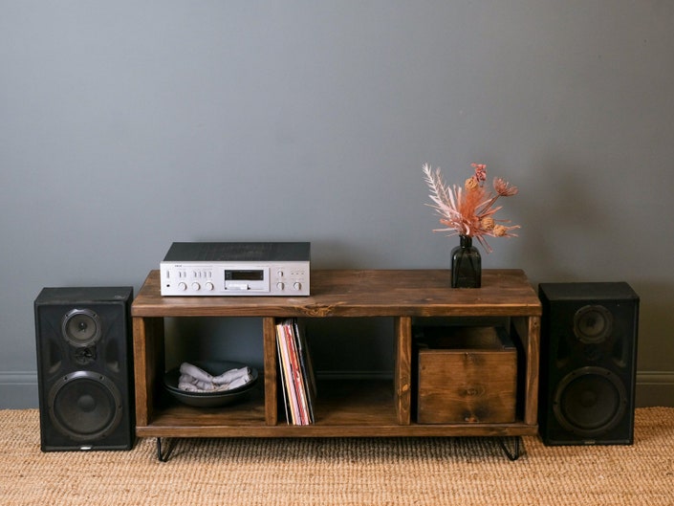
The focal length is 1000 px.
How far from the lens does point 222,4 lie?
2.81 m

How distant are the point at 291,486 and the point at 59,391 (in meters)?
0.69

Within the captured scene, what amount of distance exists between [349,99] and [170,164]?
553 mm

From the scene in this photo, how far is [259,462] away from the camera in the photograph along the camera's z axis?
2724mm

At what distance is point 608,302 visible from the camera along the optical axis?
106 inches

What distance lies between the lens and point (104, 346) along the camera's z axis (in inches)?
106

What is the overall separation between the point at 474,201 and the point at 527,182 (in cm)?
29

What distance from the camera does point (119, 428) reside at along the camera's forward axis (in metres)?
2.76

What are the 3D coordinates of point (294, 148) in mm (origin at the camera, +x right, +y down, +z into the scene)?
(-122, -303, 2903)

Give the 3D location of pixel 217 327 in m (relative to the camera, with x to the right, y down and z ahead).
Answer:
(-0.36, 0.23, 3.02)

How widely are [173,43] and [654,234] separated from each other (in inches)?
59.6

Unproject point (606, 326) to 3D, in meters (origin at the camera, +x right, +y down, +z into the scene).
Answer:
(0.73, 0.20, 2.71)

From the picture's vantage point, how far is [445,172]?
2.91m

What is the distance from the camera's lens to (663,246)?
2984 mm

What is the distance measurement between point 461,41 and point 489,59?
0.10 m

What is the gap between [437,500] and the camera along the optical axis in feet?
8.27

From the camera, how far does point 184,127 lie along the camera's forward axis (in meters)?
2.88

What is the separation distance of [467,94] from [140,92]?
37.0 inches
